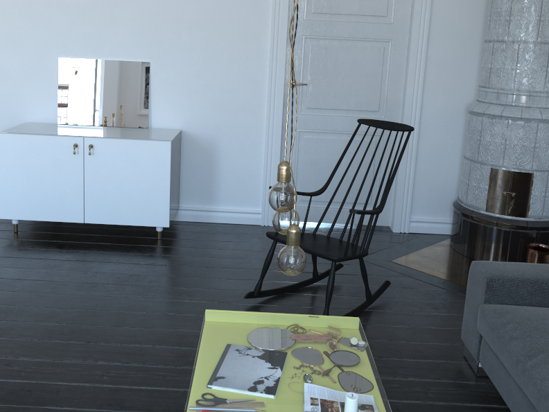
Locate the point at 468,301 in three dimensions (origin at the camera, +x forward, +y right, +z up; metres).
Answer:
(2.94, 0.90, -0.44)

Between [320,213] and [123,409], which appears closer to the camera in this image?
[123,409]

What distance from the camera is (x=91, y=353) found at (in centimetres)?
283

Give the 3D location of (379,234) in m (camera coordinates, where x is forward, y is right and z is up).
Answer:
(4.82, 0.81, -0.22)

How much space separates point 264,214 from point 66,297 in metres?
1.86

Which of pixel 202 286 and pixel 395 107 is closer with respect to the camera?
pixel 202 286

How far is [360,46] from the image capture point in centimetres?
458

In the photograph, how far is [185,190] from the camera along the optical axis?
189 inches

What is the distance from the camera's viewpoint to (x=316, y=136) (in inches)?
188

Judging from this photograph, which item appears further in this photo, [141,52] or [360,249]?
[141,52]

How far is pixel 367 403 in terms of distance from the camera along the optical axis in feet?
35.5

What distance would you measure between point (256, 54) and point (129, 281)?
1.96m

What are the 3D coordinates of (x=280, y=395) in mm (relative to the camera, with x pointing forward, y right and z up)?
(10267, 89, -3079)

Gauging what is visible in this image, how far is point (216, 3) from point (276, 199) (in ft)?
10.7

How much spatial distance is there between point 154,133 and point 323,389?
17.4 feet

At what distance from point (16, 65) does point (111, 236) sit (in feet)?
4.97

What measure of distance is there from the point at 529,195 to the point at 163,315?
253cm

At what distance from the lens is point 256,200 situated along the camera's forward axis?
4.83 meters

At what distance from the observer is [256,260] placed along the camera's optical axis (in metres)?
4.11

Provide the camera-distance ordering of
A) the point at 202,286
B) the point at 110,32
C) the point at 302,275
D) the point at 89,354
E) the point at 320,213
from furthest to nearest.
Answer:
the point at 320,213 → the point at 110,32 → the point at 302,275 → the point at 202,286 → the point at 89,354

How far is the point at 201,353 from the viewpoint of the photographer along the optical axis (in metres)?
9.54

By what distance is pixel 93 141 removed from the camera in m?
4.12

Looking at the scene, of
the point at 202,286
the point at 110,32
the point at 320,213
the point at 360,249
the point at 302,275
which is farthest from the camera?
the point at 320,213
